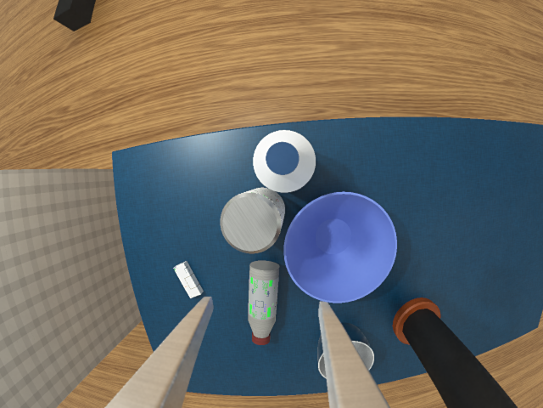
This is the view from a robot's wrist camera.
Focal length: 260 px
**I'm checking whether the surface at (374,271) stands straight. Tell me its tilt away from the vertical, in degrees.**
23°

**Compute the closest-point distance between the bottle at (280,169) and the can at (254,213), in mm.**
8 mm

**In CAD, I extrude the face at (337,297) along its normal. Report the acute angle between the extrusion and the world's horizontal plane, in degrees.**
17°

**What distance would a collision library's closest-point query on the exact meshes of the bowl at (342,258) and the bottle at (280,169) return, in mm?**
22 mm

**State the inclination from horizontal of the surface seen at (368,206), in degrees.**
69°

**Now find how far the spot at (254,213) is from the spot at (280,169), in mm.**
61 mm

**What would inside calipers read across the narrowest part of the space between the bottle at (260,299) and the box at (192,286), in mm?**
81 mm

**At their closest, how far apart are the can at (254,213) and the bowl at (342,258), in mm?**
8 mm

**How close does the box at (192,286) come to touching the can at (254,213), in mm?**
121 mm

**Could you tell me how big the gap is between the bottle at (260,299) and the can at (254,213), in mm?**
46 mm

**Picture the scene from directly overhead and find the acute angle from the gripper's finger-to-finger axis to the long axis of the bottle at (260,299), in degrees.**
87°

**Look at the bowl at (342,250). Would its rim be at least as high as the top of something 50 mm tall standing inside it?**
yes

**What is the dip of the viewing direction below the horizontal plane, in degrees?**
82°

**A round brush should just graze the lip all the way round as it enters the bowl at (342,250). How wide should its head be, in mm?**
140 mm

